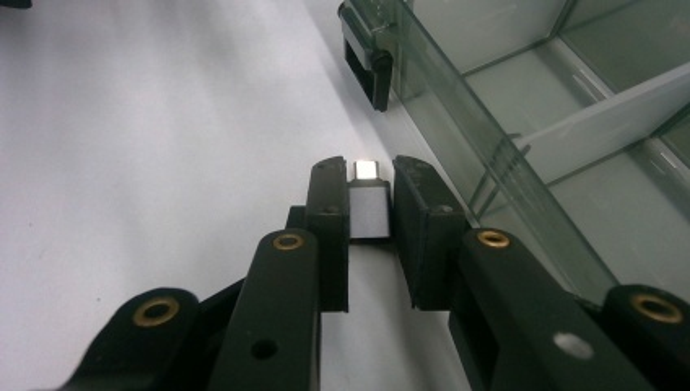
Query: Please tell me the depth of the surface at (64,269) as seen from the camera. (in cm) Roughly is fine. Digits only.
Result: 12
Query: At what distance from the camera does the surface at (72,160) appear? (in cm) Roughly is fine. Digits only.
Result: 13
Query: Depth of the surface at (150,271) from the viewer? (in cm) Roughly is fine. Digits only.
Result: 11
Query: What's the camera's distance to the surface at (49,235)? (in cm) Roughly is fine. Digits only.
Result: 12
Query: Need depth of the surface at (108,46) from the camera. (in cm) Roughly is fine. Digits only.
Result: 16
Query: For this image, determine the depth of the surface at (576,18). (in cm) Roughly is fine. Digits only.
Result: 12
